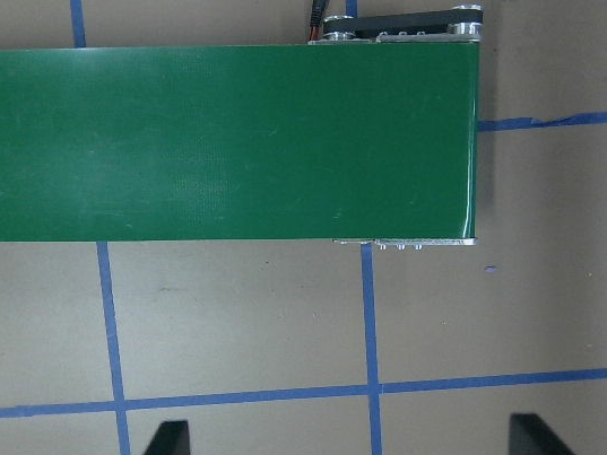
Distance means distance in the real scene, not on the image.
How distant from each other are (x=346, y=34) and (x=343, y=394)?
1.065 ft

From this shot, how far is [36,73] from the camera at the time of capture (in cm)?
40.3

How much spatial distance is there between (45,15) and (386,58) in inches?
11.93

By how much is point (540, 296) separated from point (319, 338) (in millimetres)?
210

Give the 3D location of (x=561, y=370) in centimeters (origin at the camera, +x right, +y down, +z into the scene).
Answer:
(24.5, 13.7, 49.1)

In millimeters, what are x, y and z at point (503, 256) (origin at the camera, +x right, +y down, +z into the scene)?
(185, 27, 479)

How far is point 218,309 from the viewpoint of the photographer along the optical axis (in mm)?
491

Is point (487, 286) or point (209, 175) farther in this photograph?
point (487, 286)

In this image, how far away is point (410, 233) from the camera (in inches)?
16.00

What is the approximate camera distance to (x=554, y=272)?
480mm

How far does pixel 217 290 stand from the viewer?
48.9 cm

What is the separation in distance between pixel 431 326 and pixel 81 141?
342mm

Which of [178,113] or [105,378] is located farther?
[105,378]

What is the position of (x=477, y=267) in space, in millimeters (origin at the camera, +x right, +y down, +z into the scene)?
(161, 37, 481)

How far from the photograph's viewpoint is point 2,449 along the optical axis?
0.512 m

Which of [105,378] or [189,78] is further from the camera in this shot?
[105,378]

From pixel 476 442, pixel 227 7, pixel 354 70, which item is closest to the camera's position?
pixel 354 70

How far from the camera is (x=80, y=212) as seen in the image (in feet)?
1.348

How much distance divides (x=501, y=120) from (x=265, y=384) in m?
0.328

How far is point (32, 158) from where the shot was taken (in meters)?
0.409

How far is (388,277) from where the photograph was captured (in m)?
0.484

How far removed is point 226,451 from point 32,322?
22.3 cm

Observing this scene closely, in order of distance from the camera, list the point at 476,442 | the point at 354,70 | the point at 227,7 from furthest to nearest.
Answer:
the point at 476,442 → the point at 227,7 → the point at 354,70
